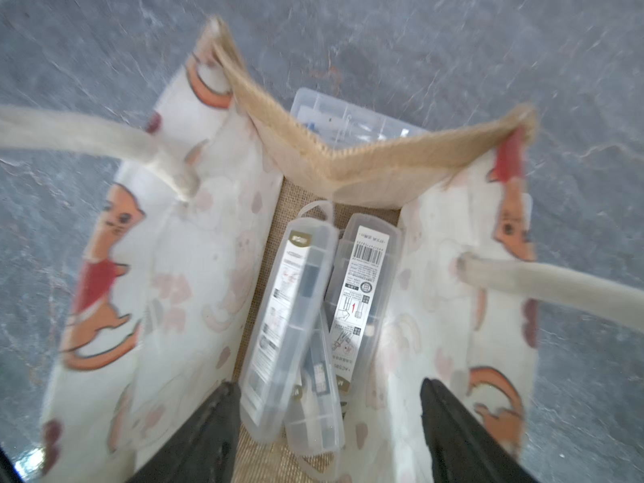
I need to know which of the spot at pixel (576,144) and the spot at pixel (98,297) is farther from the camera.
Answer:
spot at pixel (576,144)
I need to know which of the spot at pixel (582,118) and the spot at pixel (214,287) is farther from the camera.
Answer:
spot at pixel (582,118)
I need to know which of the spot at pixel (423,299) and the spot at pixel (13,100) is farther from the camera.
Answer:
spot at pixel (13,100)
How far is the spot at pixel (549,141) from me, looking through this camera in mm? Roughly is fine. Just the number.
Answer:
238
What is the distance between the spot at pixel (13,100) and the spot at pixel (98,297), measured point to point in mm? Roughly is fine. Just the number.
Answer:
295
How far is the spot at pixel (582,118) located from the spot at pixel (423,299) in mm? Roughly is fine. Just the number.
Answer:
236
